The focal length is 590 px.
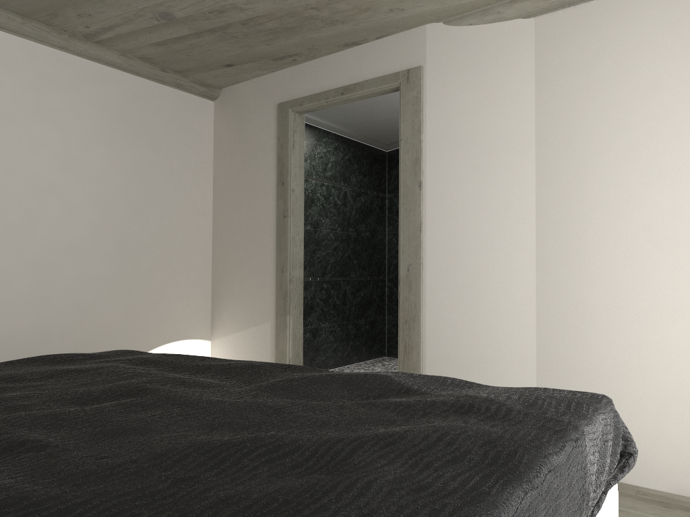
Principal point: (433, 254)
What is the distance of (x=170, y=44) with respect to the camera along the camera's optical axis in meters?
4.27

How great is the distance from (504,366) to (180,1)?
9.76 ft

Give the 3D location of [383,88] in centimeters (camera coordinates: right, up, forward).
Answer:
(-35, 116, 412)

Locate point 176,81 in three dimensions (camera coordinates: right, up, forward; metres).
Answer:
(-2.14, 1.44, 4.91)

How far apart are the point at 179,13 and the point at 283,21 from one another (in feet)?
2.12

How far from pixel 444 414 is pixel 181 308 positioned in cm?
418

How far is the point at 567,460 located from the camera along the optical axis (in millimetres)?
1214

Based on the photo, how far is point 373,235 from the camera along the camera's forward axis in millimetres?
7738

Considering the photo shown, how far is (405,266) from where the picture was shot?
155 inches

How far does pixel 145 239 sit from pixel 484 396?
3.98m

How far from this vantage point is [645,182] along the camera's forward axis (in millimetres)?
3153

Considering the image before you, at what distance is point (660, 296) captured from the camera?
3092 millimetres

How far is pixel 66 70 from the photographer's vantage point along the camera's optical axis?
4166mm

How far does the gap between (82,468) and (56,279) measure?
3662 millimetres

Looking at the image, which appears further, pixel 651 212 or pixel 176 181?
pixel 176 181

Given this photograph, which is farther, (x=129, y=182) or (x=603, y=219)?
(x=129, y=182)

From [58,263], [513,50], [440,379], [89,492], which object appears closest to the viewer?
[89,492]

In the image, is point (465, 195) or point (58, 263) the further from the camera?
point (58, 263)

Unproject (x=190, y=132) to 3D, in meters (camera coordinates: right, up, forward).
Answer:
(-2.11, 1.06, 5.12)

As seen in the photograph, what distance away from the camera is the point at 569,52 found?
3438 millimetres

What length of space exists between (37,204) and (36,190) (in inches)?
3.9

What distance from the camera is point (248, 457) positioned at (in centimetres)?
110

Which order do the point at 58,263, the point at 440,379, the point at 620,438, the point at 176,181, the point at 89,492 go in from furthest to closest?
1. the point at 176,181
2. the point at 58,263
3. the point at 440,379
4. the point at 620,438
5. the point at 89,492
